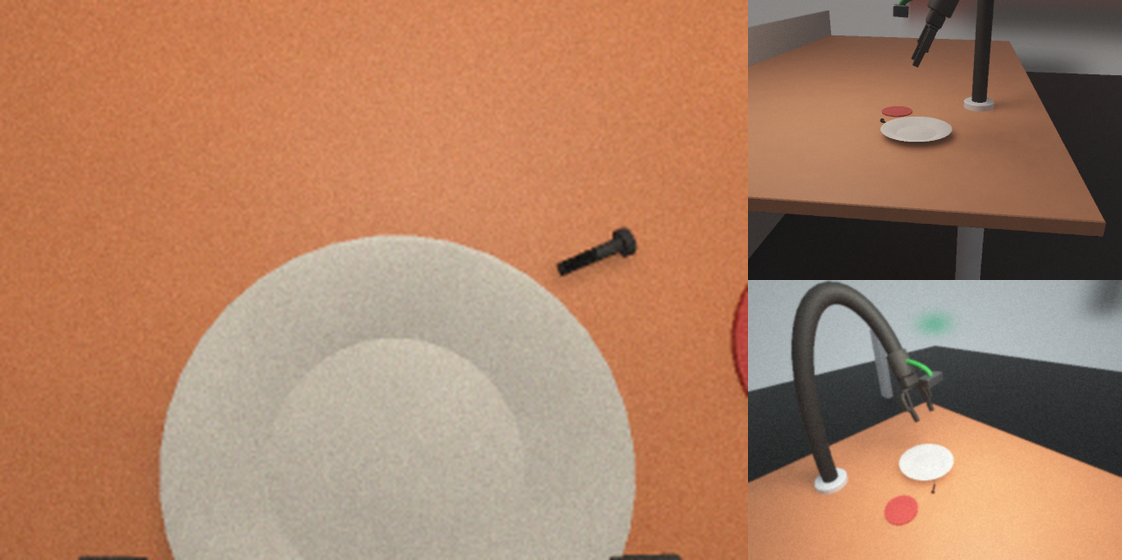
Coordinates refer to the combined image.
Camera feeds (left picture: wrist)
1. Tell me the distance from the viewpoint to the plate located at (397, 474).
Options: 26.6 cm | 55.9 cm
26.6 cm
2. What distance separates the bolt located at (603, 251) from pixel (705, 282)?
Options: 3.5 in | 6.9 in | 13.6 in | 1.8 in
1.8 in
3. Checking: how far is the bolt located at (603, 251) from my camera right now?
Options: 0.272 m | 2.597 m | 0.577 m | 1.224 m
0.272 m
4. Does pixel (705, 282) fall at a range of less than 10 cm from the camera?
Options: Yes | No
No
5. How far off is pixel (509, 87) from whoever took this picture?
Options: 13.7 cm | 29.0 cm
29.0 cm
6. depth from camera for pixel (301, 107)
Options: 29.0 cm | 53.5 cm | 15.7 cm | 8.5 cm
29.0 cm
